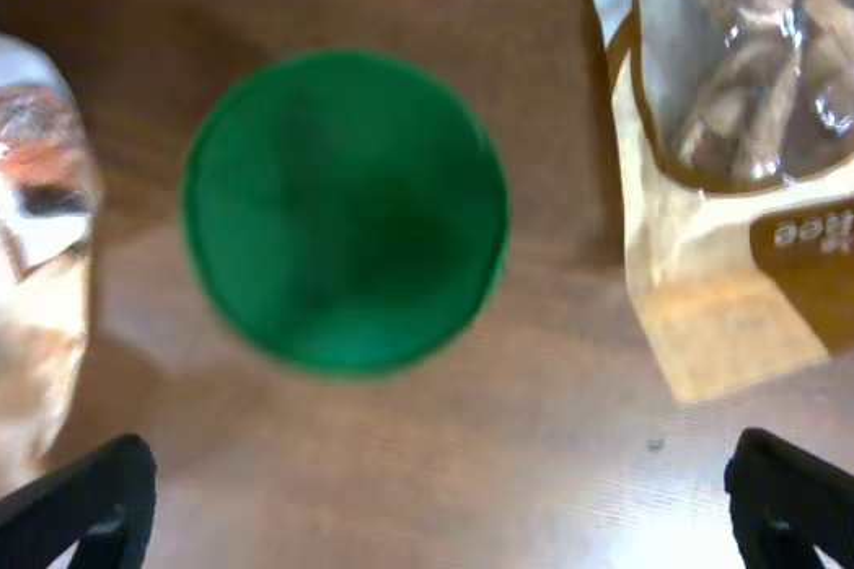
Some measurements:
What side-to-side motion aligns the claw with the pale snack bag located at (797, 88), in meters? right: 0.102 meters
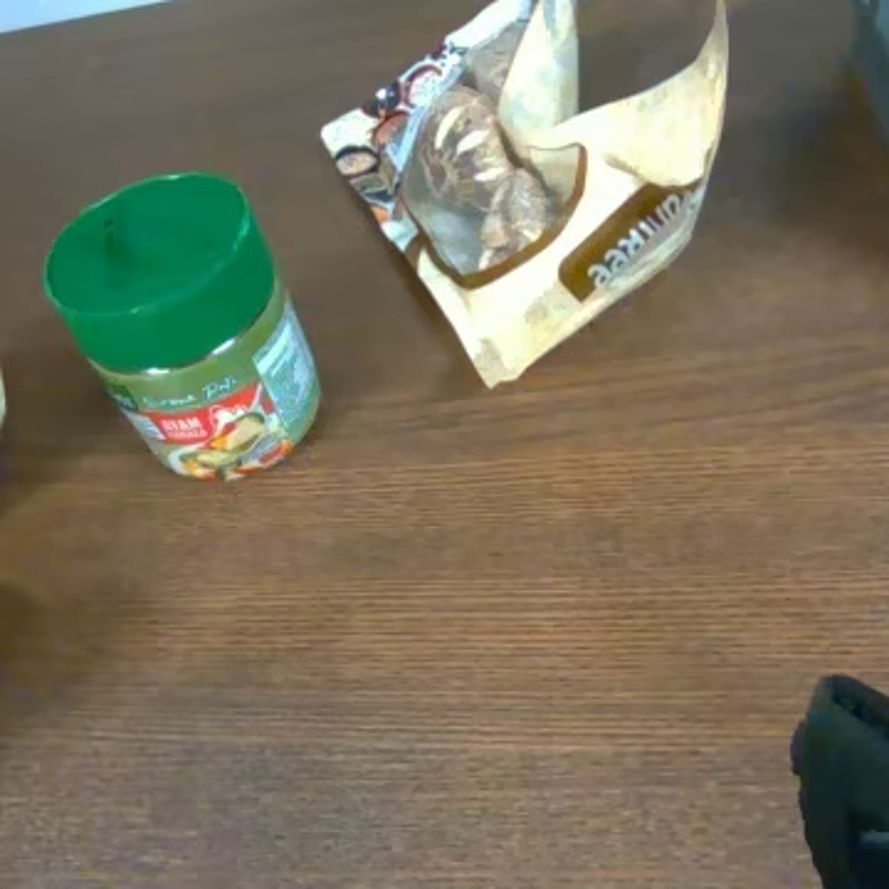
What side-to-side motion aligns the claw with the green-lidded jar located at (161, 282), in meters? left: 0.067 meters
